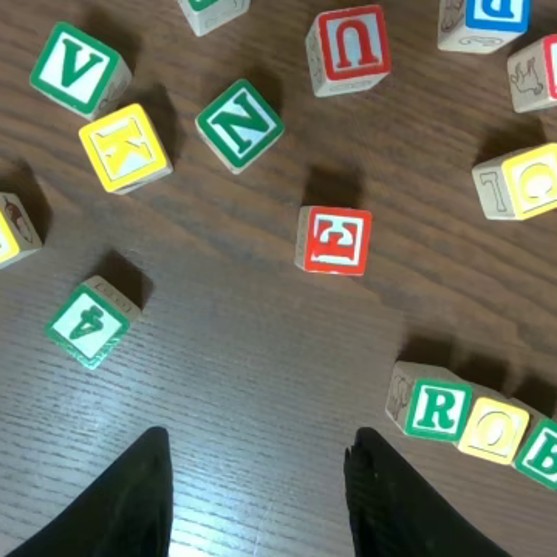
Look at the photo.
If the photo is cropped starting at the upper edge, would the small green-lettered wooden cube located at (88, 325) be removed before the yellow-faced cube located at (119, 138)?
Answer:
no
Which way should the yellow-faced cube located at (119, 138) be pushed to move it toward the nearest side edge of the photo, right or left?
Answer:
left
